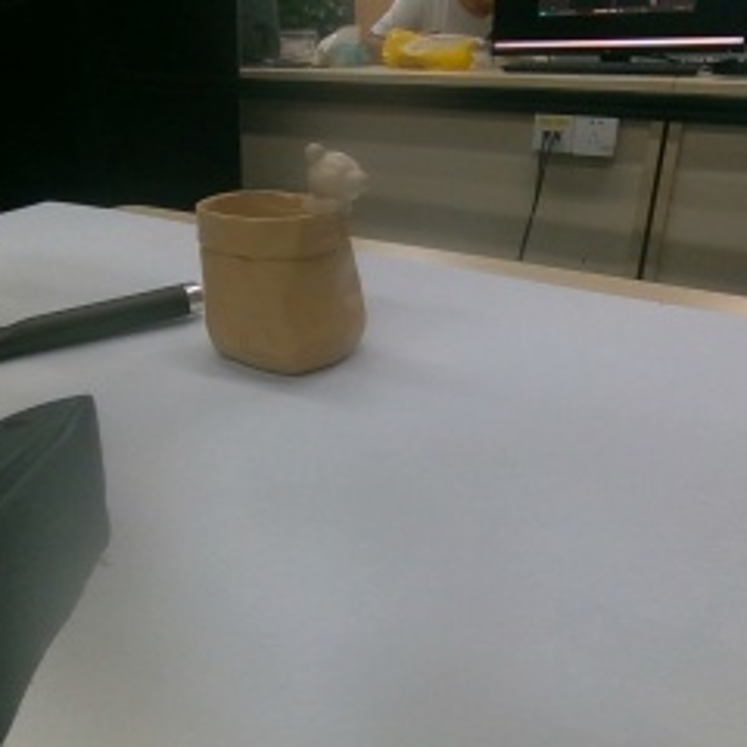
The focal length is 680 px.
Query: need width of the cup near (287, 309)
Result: 7.7 centimetres.
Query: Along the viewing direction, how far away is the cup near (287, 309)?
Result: 32.3 centimetres.
